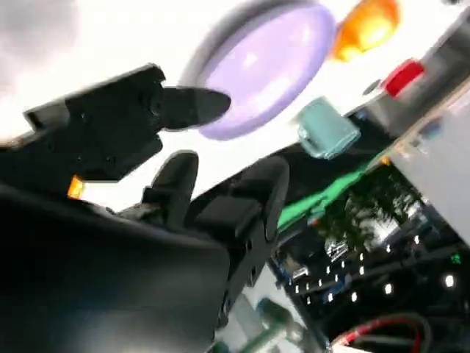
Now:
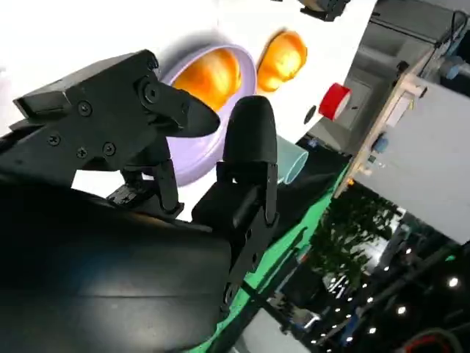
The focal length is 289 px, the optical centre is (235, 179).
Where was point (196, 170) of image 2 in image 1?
[241, 129]
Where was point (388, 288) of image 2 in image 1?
[382, 267]
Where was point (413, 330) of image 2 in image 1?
[392, 309]
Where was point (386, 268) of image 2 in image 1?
[388, 250]
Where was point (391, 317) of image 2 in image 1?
[376, 292]
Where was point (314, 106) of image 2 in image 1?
[379, 79]
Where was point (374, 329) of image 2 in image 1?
[355, 296]
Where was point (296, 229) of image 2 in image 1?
[316, 197]
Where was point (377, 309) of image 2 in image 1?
[365, 281]
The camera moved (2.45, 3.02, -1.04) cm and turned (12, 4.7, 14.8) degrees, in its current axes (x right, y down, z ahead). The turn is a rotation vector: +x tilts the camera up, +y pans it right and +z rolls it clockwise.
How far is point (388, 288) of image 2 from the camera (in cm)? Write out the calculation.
In image 1: (382, 267)
Lens distortion: small
Without the rotation = (382, 267) rotated by (-12, -4.7, -14.8) degrees = (389, 292)
Parallax in y = 292 - 288 = 4 px, too small to triangulate
Depth: about 498.9 cm
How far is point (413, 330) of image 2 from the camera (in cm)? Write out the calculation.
In image 1: (392, 309)
Lens distortion: small
Without the rotation = (392, 309) rotated by (-12, -4.7, -14.8) degrees = (415, 334)
Parallax in y = 334 - 330 = 4 px, too small to triangulate
Depth: about 475.3 cm
